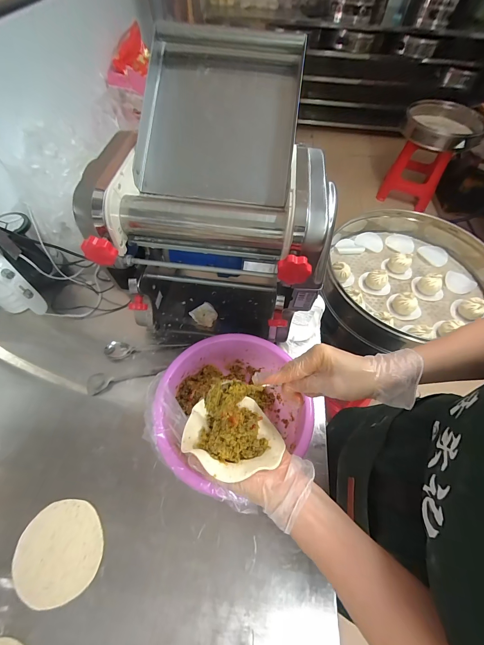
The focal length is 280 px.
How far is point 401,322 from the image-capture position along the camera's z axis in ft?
2.634

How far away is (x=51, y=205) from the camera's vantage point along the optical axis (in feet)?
2.051

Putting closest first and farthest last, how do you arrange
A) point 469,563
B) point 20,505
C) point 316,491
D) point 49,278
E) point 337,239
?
point 469,563, point 316,491, point 20,505, point 49,278, point 337,239

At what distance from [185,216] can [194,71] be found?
0.297 m

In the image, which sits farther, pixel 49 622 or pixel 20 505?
pixel 20 505

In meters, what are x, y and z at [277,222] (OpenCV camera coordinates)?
(0.052, -0.147, 0.406)

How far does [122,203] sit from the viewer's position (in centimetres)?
41.2

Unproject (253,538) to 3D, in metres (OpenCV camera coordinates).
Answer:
(0.021, 0.363, 0.467)

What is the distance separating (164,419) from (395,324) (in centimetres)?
69.2

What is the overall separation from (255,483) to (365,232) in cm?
93.0

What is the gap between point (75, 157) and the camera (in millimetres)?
709

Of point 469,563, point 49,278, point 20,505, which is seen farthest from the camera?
point 49,278

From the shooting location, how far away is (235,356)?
58.9 cm

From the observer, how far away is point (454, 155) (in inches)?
72.18

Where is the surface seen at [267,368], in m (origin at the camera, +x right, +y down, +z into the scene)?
(0.054, 0.096, 0.579)

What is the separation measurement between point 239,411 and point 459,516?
0.232 m

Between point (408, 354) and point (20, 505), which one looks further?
point (20, 505)

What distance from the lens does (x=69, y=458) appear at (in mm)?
518

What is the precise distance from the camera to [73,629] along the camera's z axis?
0.403 metres

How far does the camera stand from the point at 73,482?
497 mm

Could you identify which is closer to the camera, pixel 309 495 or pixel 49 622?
pixel 309 495

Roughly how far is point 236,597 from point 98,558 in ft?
0.737

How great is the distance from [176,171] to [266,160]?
18.6 centimetres
